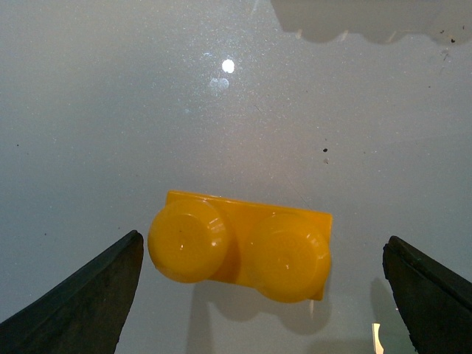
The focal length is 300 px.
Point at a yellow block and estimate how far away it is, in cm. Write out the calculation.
Location: (240, 247)
Edge pixels: (148, 234), (330, 261)
Size in pixels = sqrt((330 - 148)**2 + (261 - 234)**2) = 184 px
True size ~ 5.7 cm
Depth = focal length * true size / size in pixels = 300 * 5.7 / 184 = 9.3 cm
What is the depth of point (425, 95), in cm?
14.3
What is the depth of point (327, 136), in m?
0.147
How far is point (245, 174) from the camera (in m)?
0.150
